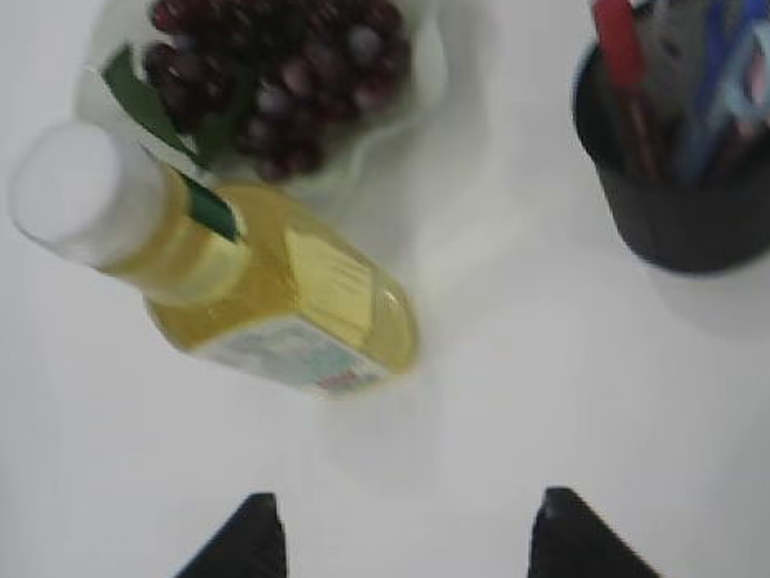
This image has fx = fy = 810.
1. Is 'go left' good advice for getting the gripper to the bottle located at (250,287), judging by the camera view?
Yes
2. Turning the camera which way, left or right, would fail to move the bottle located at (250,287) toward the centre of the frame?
Right
